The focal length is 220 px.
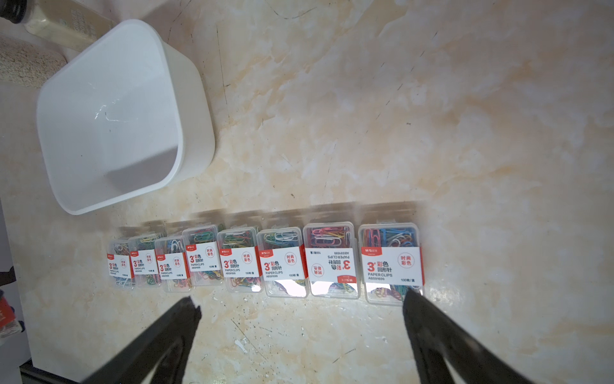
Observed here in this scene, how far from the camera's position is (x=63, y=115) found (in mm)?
303

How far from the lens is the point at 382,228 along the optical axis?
199mm

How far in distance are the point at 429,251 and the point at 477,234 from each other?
4.1 centimetres

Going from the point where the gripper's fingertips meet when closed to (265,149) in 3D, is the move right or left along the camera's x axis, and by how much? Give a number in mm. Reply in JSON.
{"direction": "left", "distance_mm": 43}

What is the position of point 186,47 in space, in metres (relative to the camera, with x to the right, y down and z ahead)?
(-0.147, -0.168, 0.278)

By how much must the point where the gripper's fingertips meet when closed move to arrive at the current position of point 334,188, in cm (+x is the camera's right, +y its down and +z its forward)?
(3.6, -5.0, 13.6)

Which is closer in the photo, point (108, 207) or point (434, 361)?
point (434, 361)

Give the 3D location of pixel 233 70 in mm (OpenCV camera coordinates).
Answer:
(-81, -130, 258)

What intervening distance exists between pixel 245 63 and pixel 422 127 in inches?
8.01

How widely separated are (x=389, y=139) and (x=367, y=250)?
0.334 ft

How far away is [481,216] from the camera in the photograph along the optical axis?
0.190 metres

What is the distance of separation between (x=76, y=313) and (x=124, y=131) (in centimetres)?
36.5

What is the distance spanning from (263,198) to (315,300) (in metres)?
0.127

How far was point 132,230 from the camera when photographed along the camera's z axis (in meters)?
0.347

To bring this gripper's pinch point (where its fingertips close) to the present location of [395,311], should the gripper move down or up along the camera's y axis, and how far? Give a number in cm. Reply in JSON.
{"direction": "down", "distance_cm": 6.9}

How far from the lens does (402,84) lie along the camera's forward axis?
0.201m

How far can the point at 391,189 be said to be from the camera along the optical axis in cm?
21.2

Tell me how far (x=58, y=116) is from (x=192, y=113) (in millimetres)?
232

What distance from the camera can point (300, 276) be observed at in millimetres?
225

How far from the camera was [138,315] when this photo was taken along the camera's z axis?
361 mm

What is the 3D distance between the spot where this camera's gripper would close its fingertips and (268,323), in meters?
0.216

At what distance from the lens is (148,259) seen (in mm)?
302

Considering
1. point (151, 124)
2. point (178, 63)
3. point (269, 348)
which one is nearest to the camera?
point (178, 63)

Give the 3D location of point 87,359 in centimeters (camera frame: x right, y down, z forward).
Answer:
(-42.1, 31.9, 42.4)

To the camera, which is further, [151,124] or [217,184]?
[151,124]

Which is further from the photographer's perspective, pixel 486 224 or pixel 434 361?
pixel 486 224

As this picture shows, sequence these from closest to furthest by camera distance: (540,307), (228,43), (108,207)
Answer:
(540,307) < (228,43) < (108,207)
